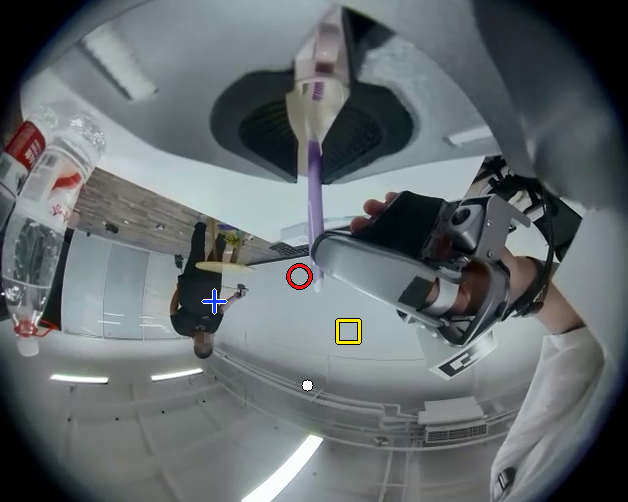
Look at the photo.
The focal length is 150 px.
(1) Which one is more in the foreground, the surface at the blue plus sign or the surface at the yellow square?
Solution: The surface at the blue plus sign.
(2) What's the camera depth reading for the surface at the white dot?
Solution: 2.41 m.
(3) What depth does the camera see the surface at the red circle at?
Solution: 3.16 m.
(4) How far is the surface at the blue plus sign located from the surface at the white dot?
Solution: 2.61 m.
